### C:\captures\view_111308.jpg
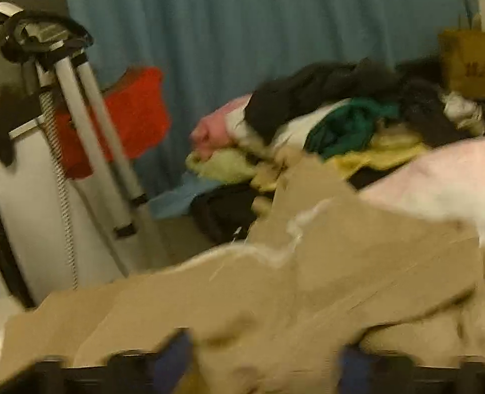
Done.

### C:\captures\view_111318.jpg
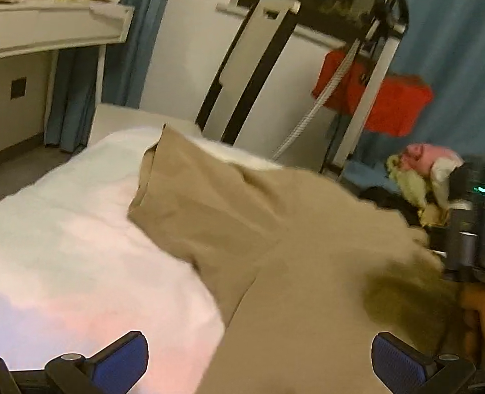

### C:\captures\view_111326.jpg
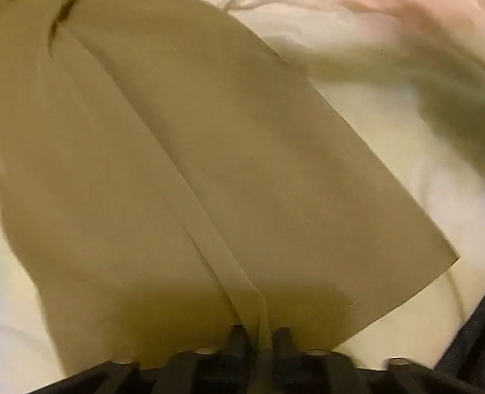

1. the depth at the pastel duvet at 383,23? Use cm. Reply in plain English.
I'd estimate 24.1 cm.
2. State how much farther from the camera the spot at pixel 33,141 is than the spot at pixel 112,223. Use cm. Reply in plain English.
Just about 3.3 cm.
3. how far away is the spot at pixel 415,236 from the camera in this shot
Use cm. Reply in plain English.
Its depth is about 17.8 cm.
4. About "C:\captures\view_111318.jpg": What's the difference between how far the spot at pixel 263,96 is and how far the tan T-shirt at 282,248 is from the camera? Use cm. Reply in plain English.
Approximately 127.2 cm.
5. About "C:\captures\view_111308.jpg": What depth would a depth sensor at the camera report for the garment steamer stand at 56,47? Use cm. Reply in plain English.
Somewhere near 63.2 cm.
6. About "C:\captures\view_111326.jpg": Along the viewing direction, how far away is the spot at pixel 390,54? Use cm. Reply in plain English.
The spot at pixel 390,54 sits about 22.6 cm away.
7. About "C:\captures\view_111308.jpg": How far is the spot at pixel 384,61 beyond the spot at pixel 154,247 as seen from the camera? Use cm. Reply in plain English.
Looks like 46.0 cm.
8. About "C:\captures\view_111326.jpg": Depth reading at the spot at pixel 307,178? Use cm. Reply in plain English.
The depth is 18.8 cm.
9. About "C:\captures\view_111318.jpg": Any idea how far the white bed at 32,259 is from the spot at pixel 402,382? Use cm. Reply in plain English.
My estimate is 27.3 cm.
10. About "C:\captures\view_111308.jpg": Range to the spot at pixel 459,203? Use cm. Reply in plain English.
I'd estimate 27.6 cm.
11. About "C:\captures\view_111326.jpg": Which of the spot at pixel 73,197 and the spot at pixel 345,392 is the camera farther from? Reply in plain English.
Farther: the spot at pixel 73,197
